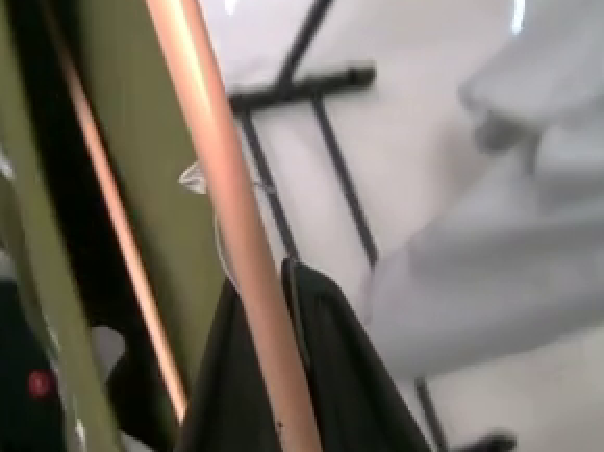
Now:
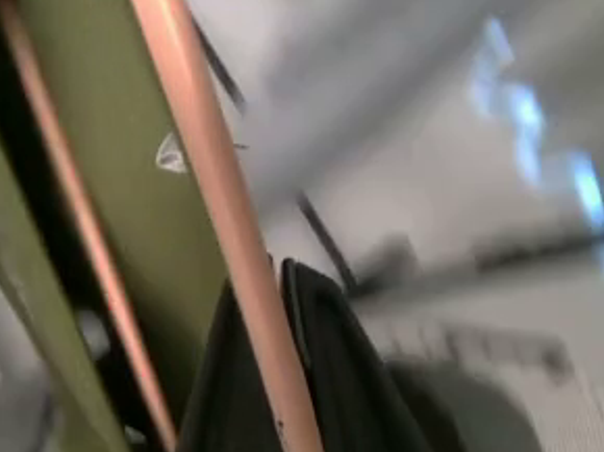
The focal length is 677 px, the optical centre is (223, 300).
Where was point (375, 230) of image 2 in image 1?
[483, 421]
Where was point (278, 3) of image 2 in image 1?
[430, 177]
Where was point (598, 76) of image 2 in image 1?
out of view
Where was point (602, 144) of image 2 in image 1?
out of view
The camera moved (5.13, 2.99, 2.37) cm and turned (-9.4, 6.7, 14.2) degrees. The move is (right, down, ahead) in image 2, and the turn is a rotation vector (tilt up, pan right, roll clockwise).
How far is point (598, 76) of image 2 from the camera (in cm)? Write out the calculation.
Same point in image 1: out of view, so can't triangulate
Depth by eye ≈ 117.9 cm
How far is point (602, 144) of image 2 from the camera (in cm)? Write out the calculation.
Same point in image 1: out of view, so can't triangulate
Depth by eye ≈ 124.6 cm
